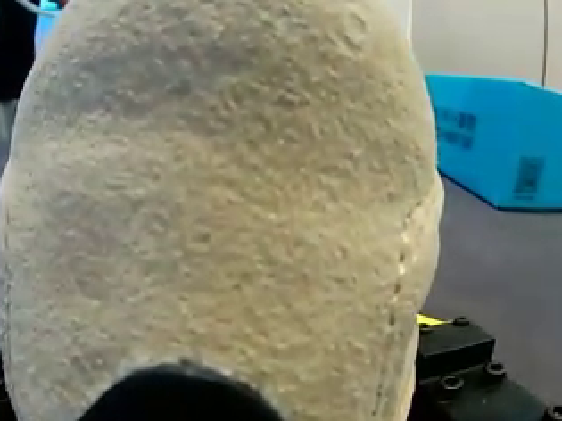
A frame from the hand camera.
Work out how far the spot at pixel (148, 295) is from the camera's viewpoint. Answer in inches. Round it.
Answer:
2 inches
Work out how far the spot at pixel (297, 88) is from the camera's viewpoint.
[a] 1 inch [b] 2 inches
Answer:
b
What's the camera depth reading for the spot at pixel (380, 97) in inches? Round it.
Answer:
2 inches
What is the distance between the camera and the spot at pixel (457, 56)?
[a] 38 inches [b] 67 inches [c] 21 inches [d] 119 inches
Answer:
b
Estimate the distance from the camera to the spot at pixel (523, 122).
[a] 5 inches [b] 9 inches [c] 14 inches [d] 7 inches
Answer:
c
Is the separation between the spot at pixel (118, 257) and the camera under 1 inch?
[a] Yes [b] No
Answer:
b
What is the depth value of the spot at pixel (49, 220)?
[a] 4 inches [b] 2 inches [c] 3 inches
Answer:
b
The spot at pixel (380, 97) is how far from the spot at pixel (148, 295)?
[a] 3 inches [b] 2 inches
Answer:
b
